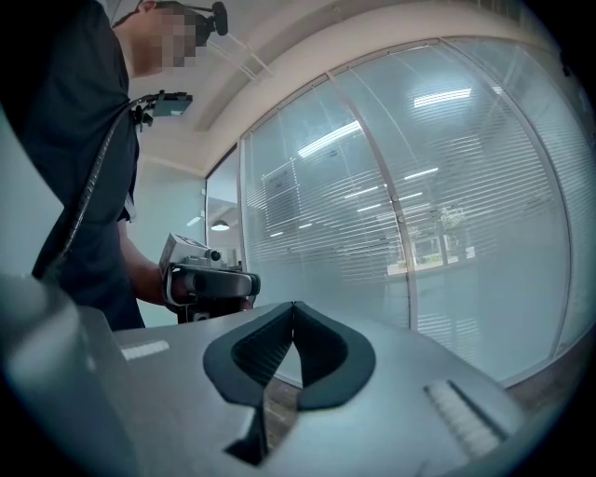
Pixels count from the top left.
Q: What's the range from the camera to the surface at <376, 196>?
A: 68.2 cm.
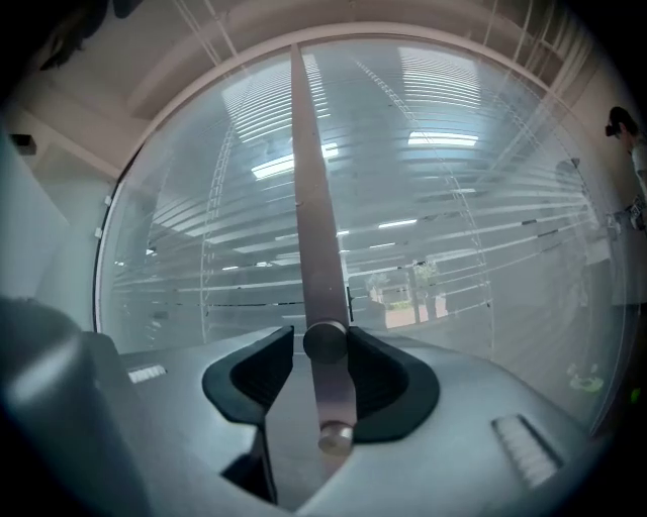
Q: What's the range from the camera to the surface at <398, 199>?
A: 16.3 cm.
